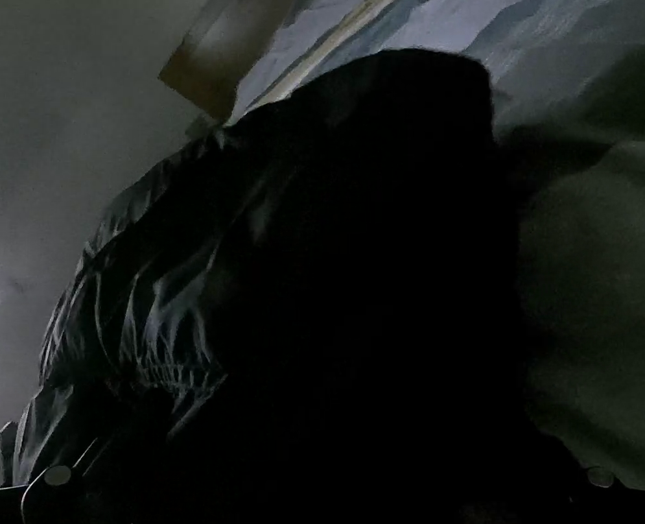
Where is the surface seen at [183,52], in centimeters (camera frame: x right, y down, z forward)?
(-67.8, -103.0, 168.2)

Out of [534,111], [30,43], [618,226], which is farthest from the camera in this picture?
[30,43]

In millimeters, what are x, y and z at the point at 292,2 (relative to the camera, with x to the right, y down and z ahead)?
(-129, -1065, 1393)

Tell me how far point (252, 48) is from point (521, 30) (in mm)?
1632

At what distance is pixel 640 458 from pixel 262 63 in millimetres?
1648

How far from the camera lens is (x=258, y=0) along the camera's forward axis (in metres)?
1.416

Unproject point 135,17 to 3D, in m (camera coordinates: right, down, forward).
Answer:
(-0.926, -1.221, 1.559)

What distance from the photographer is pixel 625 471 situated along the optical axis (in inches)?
2.88

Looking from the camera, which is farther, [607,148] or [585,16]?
[585,16]

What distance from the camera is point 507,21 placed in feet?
0.903

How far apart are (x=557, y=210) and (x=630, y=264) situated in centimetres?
4.5

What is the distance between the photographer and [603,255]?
0.115m

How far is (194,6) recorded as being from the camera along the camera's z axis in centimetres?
147.9

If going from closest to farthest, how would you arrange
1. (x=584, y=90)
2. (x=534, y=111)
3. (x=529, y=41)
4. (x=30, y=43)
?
(x=584, y=90)
(x=534, y=111)
(x=529, y=41)
(x=30, y=43)

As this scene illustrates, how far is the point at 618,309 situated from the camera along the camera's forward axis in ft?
0.334

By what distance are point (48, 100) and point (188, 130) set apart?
2.699 feet

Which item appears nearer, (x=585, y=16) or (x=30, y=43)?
(x=585, y=16)

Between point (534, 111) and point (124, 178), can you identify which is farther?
point (124, 178)

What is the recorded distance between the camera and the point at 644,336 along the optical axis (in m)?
0.089

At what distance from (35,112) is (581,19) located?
218.3cm

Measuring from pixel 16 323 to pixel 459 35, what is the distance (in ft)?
6.154

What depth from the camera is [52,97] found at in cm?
159.0

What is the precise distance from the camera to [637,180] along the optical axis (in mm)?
114
